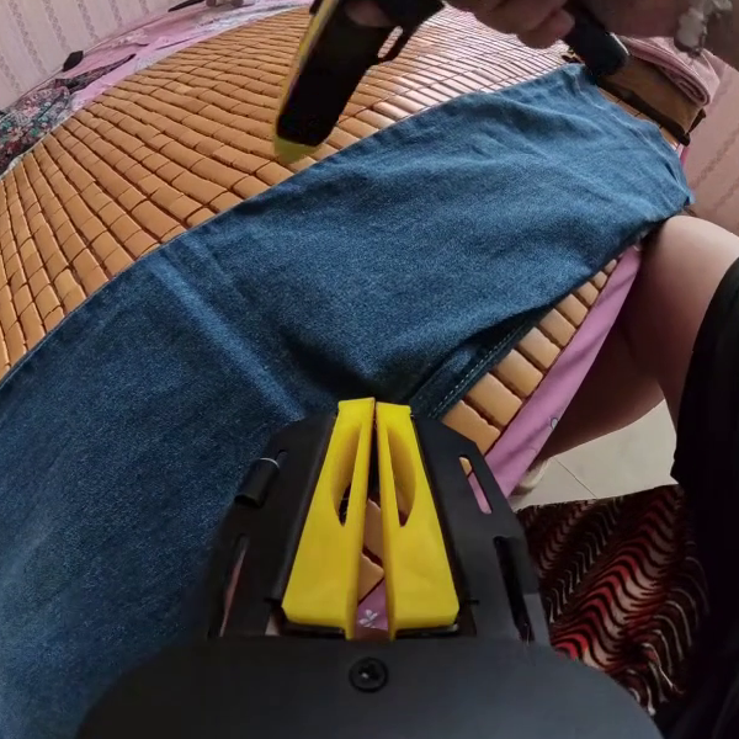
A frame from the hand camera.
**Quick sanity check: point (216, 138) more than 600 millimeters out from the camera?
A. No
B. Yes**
A

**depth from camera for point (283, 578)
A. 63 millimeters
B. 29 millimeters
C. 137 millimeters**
A

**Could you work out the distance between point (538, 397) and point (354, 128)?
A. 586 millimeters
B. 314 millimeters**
B

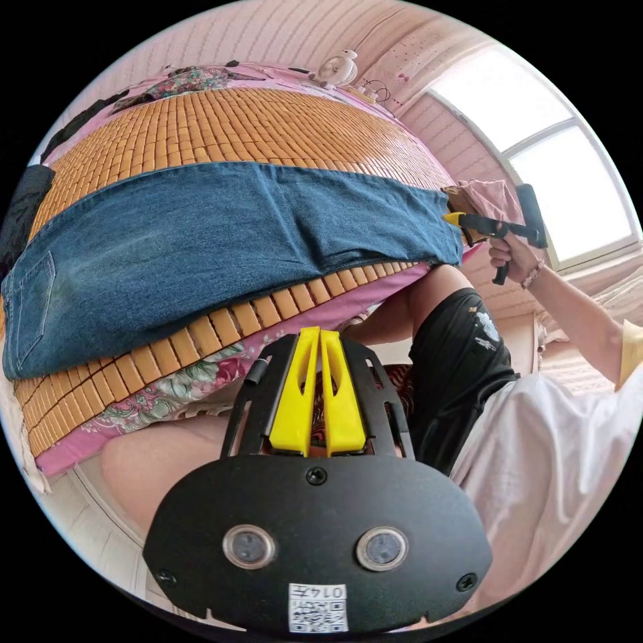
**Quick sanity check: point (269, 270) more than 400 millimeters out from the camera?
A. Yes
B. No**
B

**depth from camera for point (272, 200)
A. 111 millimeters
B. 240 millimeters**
B

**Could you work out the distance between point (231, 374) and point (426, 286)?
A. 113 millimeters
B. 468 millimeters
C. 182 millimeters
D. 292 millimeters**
B

